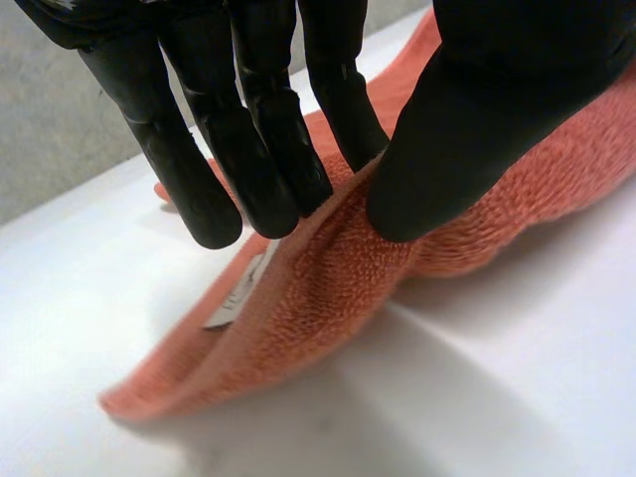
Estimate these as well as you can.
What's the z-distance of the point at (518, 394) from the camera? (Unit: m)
0.114
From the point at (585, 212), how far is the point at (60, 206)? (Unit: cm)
58.3
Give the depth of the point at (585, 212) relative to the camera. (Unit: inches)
6.6
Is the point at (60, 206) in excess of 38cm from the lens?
Yes
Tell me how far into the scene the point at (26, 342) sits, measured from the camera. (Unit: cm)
24.6
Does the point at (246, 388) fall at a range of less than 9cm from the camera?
No
